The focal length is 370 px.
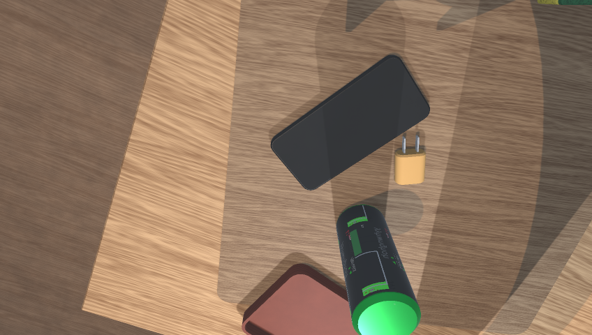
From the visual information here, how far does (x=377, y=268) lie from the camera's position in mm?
300

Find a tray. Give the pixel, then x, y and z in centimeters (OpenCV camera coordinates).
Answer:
[300, 306], at (0.6, 16.9, 45.2)

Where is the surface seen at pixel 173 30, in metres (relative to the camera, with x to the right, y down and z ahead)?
(-0.106, -0.118, 0.320)

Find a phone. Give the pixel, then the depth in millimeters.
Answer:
(351, 123), 347 millimeters

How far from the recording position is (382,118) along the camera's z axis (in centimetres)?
34.5

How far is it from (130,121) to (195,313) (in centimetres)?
73.6

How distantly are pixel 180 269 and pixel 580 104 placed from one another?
446 millimetres

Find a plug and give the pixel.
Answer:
(410, 164)

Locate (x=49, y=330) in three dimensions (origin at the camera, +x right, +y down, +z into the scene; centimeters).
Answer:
(-91.7, 60.8, 138.6)

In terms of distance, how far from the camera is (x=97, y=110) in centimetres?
102.4

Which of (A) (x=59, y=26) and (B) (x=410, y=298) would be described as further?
(A) (x=59, y=26)

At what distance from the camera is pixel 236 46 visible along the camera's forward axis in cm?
32.6

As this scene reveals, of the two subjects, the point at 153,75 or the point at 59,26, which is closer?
the point at 153,75

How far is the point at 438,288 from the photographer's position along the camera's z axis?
17.48 inches

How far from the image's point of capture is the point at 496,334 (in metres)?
0.478

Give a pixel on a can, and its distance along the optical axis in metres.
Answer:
[375, 275], 0.294 metres

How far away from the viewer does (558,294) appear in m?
0.449

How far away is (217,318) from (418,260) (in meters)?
0.256

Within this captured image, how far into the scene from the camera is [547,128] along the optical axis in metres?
0.358

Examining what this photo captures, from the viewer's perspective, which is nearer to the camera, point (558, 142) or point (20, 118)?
point (558, 142)

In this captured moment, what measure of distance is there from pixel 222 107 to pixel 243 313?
10.33 inches
